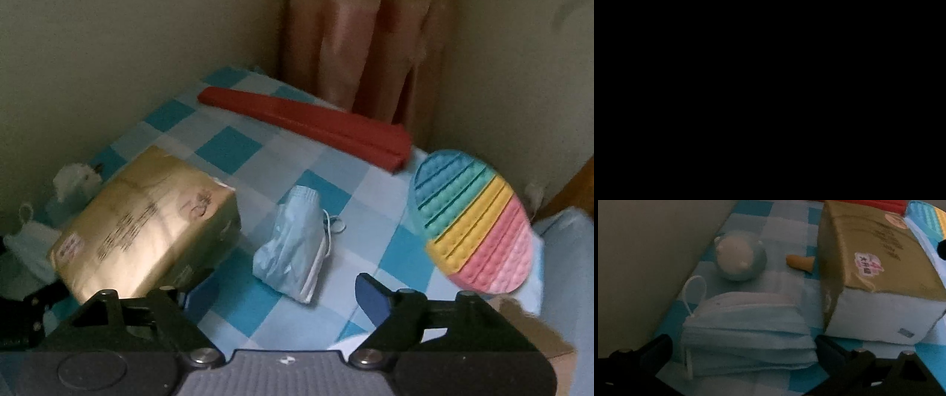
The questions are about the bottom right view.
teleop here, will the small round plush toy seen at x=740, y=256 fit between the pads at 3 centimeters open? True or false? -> False
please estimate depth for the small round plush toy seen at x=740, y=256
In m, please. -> I'd estimate 0.177 meters.
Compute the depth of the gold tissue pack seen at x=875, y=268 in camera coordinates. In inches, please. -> I'd say 5.0 inches.
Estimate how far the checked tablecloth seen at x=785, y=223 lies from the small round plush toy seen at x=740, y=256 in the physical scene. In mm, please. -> Roughly 137 millimeters in a straight line.
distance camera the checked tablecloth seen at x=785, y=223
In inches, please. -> Looks like 11.3 inches.
